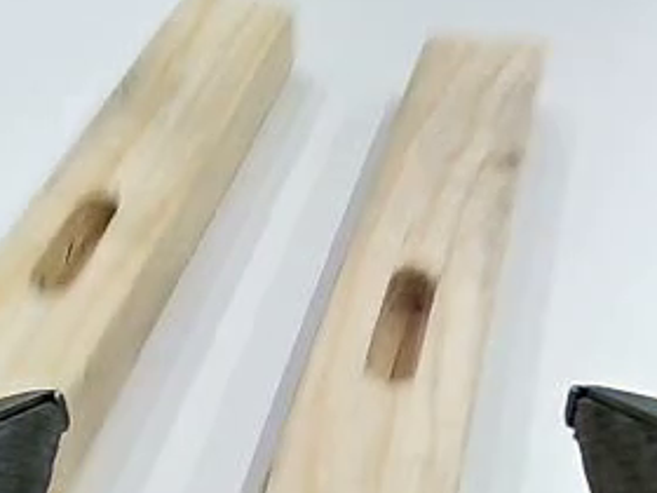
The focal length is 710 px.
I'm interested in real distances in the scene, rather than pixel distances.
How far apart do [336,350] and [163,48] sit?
0.129 metres

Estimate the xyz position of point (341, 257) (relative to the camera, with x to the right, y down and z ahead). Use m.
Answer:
(0.004, 0.003, 0.209)

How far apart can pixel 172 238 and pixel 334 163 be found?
70 millimetres

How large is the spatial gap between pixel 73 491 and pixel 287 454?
53 mm

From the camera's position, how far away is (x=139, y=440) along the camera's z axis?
165 millimetres

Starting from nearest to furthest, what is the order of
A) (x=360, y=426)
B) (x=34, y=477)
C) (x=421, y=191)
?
1. (x=34, y=477)
2. (x=360, y=426)
3. (x=421, y=191)

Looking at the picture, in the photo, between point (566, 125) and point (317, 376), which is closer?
point (317, 376)

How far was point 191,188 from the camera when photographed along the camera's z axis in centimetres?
19.7

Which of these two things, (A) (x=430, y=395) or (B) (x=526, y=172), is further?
(B) (x=526, y=172)

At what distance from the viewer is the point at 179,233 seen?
193 mm

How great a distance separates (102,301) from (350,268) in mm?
61

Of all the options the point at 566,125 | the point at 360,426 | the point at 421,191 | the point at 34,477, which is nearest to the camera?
the point at 34,477

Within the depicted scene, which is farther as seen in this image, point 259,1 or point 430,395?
point 259,1

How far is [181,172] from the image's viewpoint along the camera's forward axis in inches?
7.90

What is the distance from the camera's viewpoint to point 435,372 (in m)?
0.158

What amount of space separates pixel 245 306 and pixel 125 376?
0.126ft

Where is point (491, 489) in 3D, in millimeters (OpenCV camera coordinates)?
(38, 56, 158)

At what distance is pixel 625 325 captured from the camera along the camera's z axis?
0.193 meters

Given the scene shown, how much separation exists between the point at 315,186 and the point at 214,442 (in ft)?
0.311

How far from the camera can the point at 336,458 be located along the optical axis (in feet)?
0.467

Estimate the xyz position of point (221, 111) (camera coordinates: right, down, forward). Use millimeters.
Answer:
(-32, -39, 220)

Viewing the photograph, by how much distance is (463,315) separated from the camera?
169mm

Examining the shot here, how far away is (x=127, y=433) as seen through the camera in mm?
166
